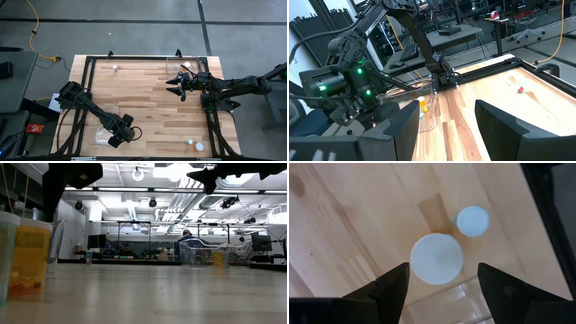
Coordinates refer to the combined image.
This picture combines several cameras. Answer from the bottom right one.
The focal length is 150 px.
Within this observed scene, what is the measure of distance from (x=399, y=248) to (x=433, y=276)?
8.0cm

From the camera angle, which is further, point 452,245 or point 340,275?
point 340,275

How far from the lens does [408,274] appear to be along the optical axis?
99mm

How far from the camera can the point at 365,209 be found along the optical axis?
178 mm

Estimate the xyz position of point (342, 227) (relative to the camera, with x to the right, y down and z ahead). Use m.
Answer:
(-0.114, -0.021, 0.181)

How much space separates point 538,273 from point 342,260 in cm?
26.0

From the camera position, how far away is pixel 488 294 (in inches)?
3.56

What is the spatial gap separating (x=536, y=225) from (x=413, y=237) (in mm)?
157

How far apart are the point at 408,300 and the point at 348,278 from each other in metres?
0.084

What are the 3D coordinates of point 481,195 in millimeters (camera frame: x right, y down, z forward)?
(59, -61, 178)

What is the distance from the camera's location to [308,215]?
0.178m

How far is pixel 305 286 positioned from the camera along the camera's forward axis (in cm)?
19.1

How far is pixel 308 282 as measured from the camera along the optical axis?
19.1cm

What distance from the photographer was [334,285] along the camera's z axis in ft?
0.630

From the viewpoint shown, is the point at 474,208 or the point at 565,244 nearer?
the point at 474,208

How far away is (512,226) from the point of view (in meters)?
0.184

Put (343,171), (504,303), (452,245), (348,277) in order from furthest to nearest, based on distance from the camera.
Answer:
(348,277) > (343,171) > (452,245) > (504,303)
